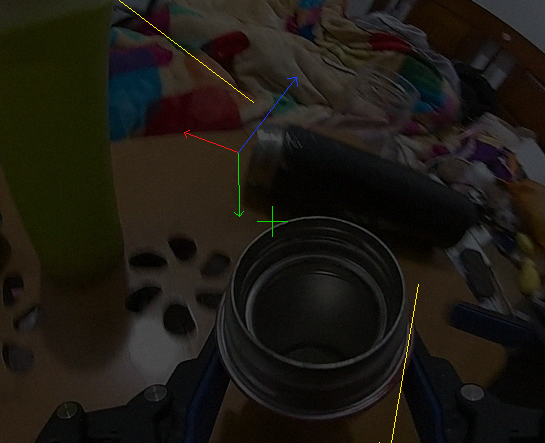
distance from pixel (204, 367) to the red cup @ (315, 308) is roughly 5.3 cm
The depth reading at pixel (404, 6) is 123.7 cm.
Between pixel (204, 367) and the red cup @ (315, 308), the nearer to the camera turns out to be pixel (204, 367).
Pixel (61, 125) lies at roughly 10.7 cm from the camera.
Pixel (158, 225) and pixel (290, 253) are 14.8 cm apart.
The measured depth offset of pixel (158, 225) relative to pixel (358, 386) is 15.4 cm.
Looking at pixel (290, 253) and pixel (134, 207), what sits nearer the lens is pixel (290, 253).
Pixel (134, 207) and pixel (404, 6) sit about 163.1 cm from each other.
